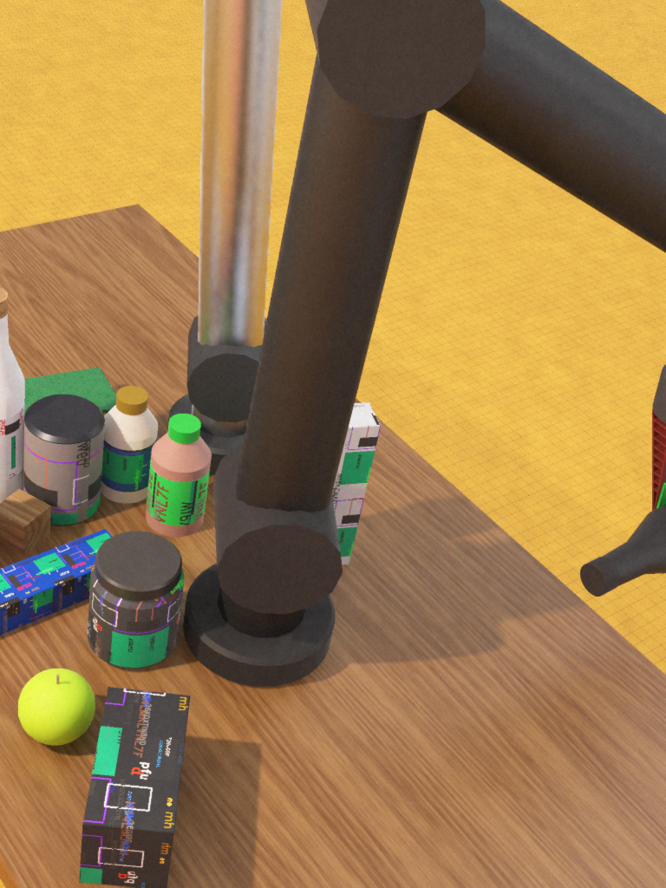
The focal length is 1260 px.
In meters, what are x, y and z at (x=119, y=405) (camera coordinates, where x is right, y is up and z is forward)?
(-0.204, 0.037, 1.209)

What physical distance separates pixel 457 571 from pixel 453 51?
0.62 meters

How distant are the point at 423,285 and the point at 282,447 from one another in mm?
2233

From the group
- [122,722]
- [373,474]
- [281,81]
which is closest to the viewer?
[122,722]

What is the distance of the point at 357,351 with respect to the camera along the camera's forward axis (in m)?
0.94

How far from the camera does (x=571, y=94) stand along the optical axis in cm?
82.1

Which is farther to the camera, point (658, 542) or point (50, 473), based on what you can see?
point (50, 473)

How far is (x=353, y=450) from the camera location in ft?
3.77

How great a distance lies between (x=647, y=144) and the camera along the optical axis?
849 mm

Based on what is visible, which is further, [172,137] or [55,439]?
[172,137]

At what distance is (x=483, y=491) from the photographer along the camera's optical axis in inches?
100.60

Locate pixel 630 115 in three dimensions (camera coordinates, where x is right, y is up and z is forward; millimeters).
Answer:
(198, 218, 842)

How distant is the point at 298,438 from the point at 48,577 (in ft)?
0.98

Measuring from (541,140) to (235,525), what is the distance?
1.277 feet

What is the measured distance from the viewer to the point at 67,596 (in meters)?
1.13

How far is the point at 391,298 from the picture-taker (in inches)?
121.37

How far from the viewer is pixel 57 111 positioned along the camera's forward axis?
359.2cm
